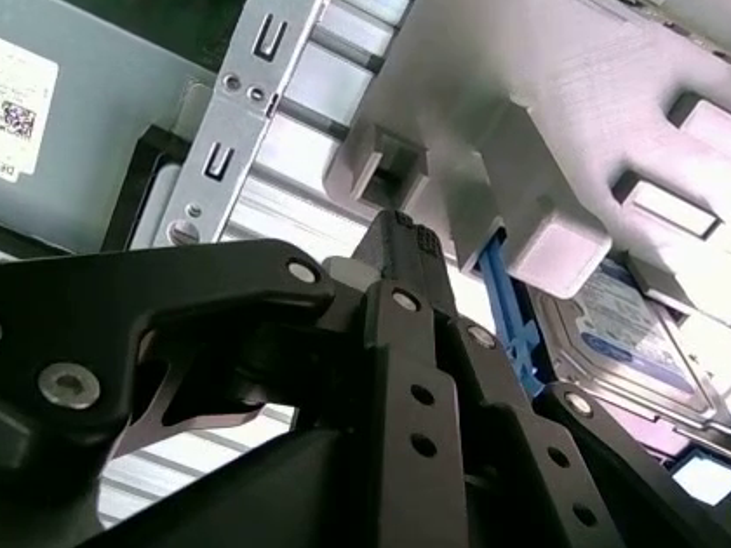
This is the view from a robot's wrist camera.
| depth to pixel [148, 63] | 19.5 cm |
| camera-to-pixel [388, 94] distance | 35.2 cm |
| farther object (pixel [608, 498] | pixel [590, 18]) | pixel [590, 18] |
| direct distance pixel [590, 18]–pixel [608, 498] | 28.1 cm |
